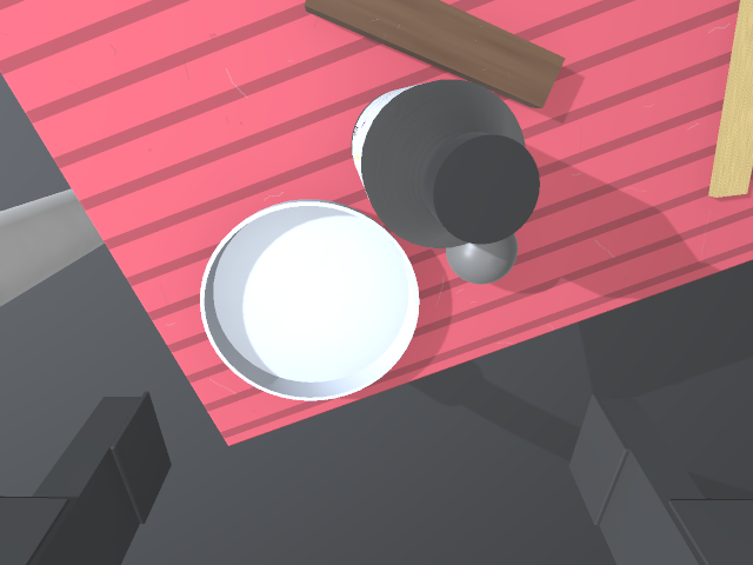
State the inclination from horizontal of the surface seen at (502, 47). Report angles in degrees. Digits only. 0
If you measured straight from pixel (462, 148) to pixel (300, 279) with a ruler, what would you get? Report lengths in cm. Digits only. 18.9
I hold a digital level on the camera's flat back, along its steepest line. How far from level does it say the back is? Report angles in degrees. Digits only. 22
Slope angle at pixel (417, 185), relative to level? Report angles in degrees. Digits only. 61
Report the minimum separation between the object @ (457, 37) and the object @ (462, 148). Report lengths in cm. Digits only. 1.5
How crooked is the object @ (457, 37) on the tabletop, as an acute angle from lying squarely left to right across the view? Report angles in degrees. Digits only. 20
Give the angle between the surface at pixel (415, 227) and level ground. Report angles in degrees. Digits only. 61
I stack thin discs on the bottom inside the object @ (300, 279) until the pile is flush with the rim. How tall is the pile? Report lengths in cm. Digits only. 1.6
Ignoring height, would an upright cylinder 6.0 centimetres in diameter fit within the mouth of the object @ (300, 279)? Yes.
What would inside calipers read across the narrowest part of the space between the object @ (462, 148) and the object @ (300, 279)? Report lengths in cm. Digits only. 1.4
